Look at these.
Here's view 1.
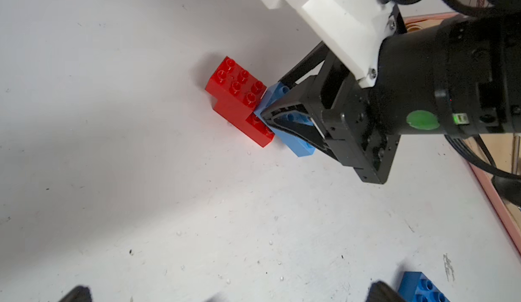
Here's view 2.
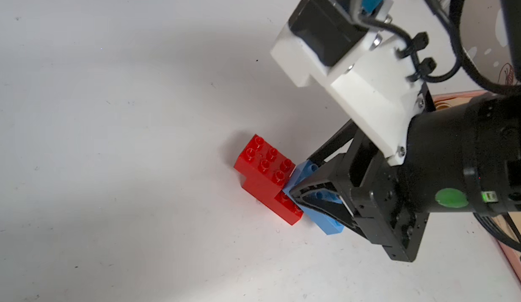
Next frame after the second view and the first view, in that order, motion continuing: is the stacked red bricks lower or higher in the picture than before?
higher
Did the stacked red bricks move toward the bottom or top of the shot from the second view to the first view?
top
